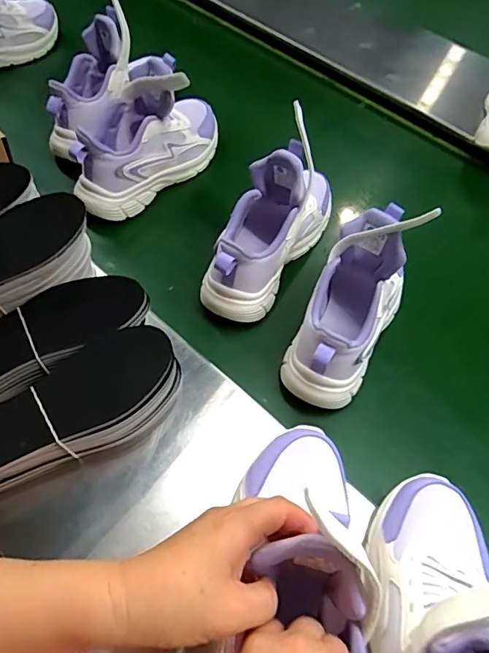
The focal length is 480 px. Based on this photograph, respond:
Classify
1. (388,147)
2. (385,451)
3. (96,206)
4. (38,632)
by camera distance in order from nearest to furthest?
1. (38,632)
2. (385,451)
3. (96,206)
4. (388,147)

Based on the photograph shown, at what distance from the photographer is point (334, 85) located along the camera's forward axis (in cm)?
83.5

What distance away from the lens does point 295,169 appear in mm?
490

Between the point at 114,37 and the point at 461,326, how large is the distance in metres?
0.564

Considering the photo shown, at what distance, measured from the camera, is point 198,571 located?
252 mm

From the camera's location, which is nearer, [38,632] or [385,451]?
[38,632]

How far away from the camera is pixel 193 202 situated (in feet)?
2.210

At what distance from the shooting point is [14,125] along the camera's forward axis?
78.6 centimetres

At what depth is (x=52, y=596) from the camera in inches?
9.65

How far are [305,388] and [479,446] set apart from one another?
0.638 ft

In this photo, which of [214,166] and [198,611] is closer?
[198,611]

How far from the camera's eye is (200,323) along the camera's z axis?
0.552 metres

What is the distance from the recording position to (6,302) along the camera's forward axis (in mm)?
434

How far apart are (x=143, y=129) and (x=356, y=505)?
18.50 inches

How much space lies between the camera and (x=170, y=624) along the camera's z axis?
0.242m

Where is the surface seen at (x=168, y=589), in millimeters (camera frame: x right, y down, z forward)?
(-39, 134, 246)

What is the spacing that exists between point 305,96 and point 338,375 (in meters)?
0.584

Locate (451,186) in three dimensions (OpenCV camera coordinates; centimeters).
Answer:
(31.8, -21.4, 73.8)

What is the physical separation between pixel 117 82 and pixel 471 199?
53.7 cm

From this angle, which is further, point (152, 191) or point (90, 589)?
point (152, 191)

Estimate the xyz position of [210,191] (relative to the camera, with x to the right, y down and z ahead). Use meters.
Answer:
(-0.049, -0.194, 0.688)

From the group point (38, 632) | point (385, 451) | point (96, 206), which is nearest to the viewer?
point (38, 632)

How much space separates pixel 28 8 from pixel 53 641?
2.863 feet
